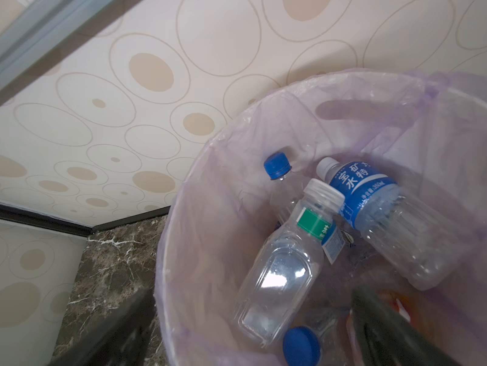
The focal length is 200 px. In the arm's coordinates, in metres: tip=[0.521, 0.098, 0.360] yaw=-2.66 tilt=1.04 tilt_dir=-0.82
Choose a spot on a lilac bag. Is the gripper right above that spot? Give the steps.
Lilac bag: pixel (450, 131)
Spot straight below the gripper: (305, 302)
Error right in the image ≈ 0.135 m
Error up in the image ≈ 0.103 m
Image right, in the arm's axes = (cos(yaw), sin(yaw)) = (cos(-2.66), sin(-2.66)) = (-0.886, -0.463)
Image up, in the arm's axes = (-sin(yaw), cos(yaw)) = (0.463, -0.886)
Move = error right * image right + error up * image up = 0.135 * (-0.886, -0.463) + 0.103 * (0.463, -0.886) = (-0.072, -0.154) m
New position = tip + move = (0.521, 0.098) + (-0.072, -0.154) = (0.449, -0.056) m
Length of the move = sqrt((-0.072)^2 + (-0.154)^2) = 0.170 m
Lined up (within 0.02 m)? 0.170 >= 0.02, so no
